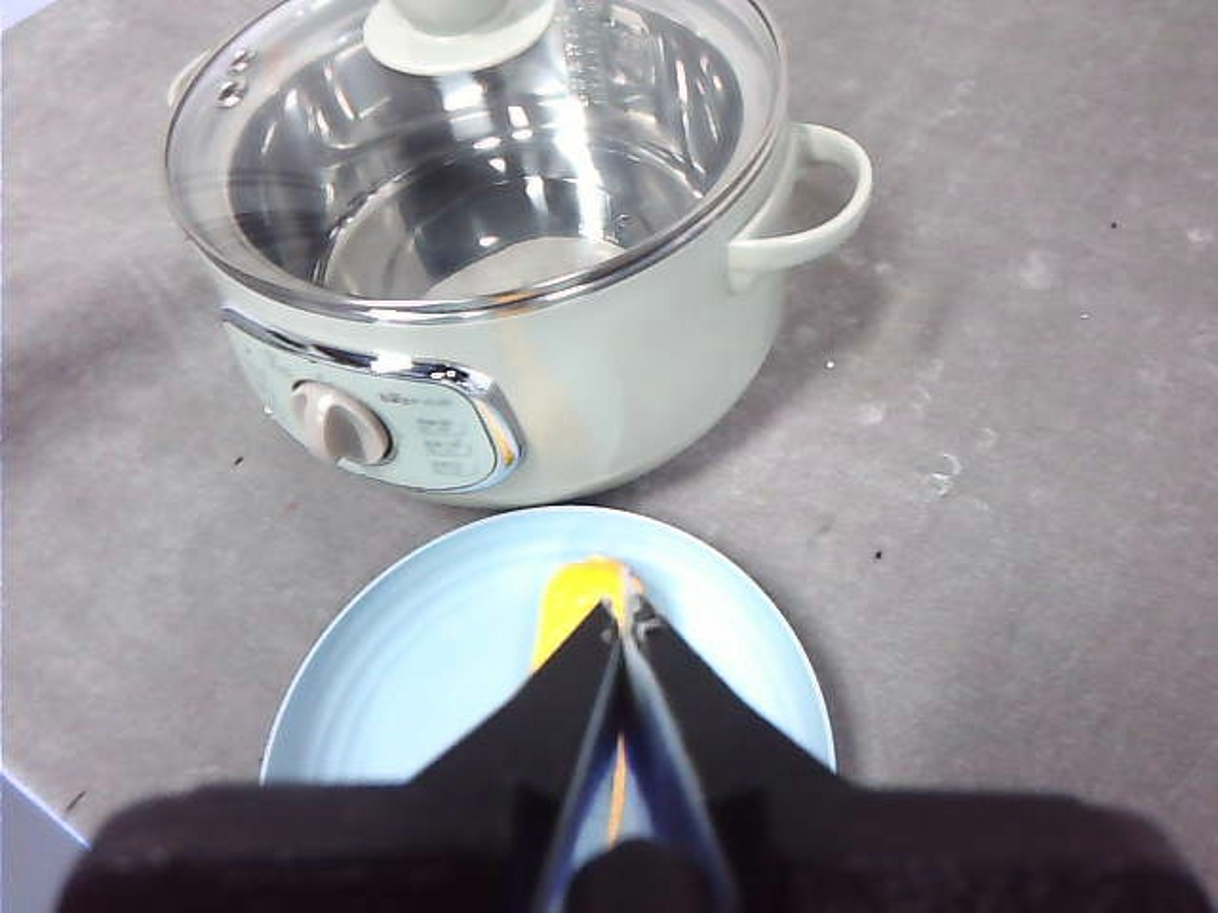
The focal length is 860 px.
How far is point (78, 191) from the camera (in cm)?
54.6
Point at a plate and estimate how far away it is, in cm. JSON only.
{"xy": [417, 668], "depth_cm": 34.1}
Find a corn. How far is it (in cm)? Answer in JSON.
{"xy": [568, 594], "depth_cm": 33.7}
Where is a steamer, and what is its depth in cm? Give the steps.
Position in the image: (571, 364)
Edge pixels: (200, 253), (825, 253)
Span in pixels = 825 - 200 = 625 px
True span ≈ 21.8 cm
Depth = focal length × true span / span in pixels = 860 × 21.8 / 625 = 30.0 cm
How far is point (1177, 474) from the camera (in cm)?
36.1
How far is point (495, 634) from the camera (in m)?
0.346
